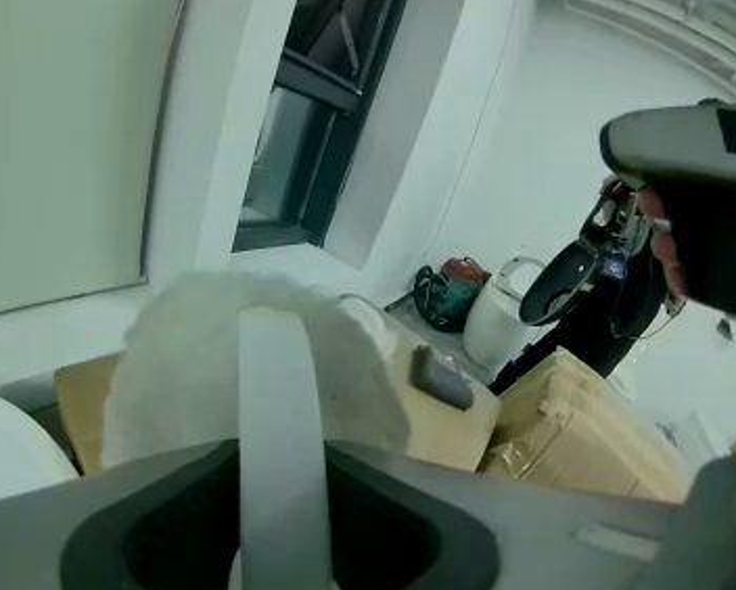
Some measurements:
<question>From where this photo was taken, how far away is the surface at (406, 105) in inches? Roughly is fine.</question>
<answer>46</answer>
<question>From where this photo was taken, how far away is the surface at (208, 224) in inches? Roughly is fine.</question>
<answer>22</answer>
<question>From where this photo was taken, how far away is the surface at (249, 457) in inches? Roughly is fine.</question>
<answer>3</answer>
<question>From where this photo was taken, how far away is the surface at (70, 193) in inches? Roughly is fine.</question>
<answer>16</answer>
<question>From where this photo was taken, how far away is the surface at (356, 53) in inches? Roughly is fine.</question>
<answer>44</answer>
